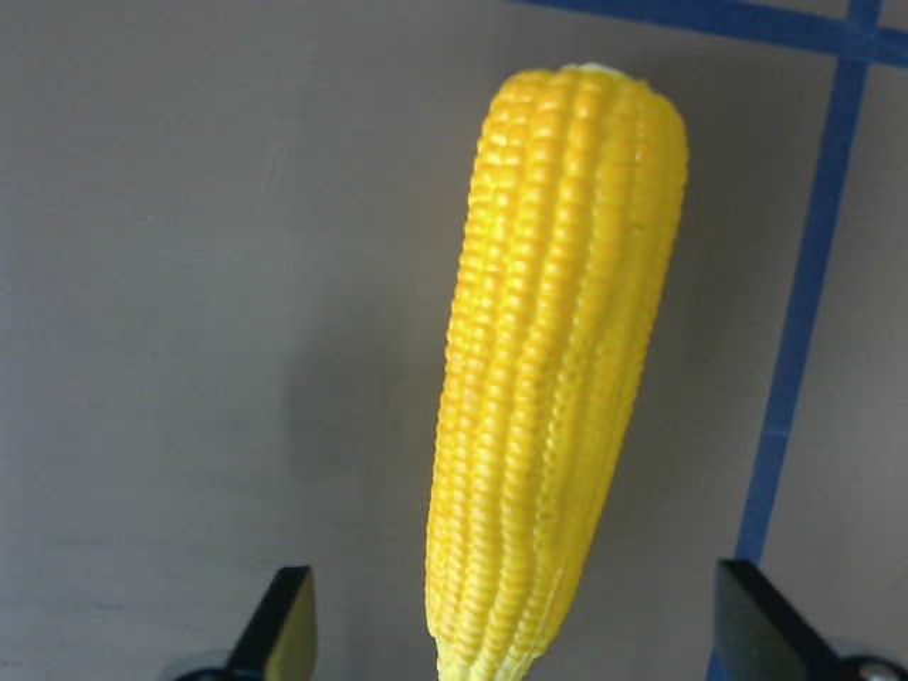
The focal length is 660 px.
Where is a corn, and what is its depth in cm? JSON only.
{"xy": [582, 159], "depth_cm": 13.8}
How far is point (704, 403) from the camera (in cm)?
20.4
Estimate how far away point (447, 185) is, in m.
0.183
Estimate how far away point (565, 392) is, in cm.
14.9
